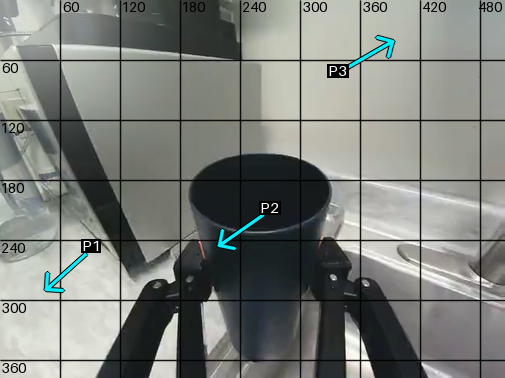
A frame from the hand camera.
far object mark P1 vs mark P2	Mark P1
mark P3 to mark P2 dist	45.8 centimeters
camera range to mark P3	32.5 centimeters
